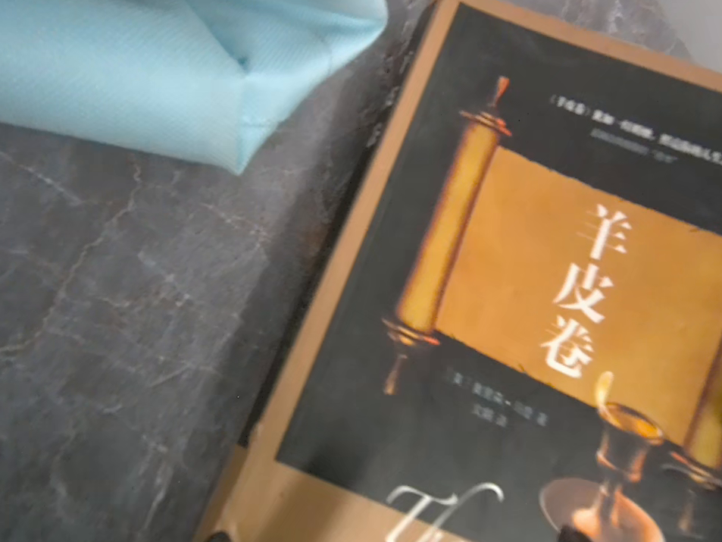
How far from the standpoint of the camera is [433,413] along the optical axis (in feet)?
0.436

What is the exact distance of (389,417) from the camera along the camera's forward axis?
131mm

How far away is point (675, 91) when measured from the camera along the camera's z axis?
148 millimetres

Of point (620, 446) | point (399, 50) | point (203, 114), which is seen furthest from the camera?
point (399, 50)

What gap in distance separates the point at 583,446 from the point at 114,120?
13.6cm

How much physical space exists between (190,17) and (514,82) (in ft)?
0.313

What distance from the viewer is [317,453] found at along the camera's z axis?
125 mm

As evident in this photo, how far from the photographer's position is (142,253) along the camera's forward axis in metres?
0.128

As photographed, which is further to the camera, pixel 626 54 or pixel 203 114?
pixel 626 54

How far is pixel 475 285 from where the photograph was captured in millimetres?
143

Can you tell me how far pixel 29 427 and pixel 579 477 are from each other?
5.15 inches

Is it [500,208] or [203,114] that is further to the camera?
[500,208]

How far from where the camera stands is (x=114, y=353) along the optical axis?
0.121m

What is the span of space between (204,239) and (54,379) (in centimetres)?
4.4

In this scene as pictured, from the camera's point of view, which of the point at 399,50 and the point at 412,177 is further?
the point at 399,50

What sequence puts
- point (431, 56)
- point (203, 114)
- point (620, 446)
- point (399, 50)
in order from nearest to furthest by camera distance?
point (203, 114), point (620, 446), point (431, 56), point (399, 50)

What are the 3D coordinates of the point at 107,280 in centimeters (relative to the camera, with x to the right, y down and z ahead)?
(-5.8, 0.2, 12.4)

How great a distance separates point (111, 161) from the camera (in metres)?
0.129

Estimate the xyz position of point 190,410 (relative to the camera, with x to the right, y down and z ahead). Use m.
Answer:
(-0.040, 0.031, 0.126)

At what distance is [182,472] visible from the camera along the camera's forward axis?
122 mm

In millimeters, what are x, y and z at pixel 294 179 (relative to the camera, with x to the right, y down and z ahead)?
(-19, -25, 151)

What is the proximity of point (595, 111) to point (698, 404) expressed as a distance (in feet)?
0.279
